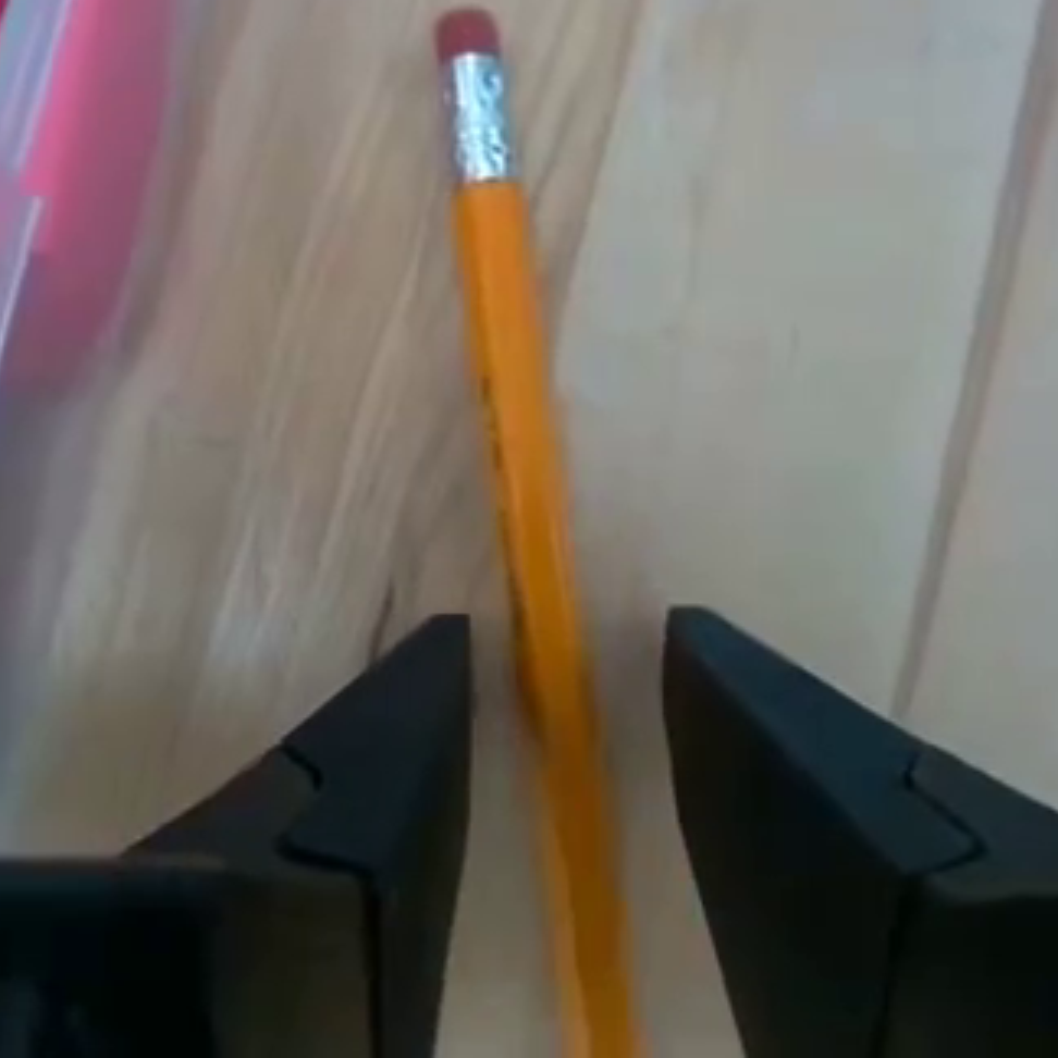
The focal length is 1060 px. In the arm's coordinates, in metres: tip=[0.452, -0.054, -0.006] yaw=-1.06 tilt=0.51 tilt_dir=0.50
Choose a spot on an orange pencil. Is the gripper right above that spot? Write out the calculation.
Orange pencil: pixel (520, 442)
Where the gripper would land: (575, 665)
Error right in the picture ≈ -0.006 m
Error up in the picture ≈ 0.022 m
Picture right, in the arm's axes = (cos(yaw), sin(yaw)) = (cos(-1.06), sin(-1.06)) = (0.489, -0.872)
Picture up, in the arm's axes = (-sin(yaw), cos(yaw)) = (0.872, 0.489)
Move = error right × picture right + error up × picture up = -0.006 × (0.489, -0.872) + 0.022 × (0.872, 0.489) = (0.016, 0.016) m
Goal = tip + move = (0.452, -0.054) + (0.016, 0.016) = (0.468, -0.038) m
Length of the move = √(0.016² + 0.016²) = 0.023 m
Lined up (within 0.02 m)? 0.023 ≥ 0.02, so no
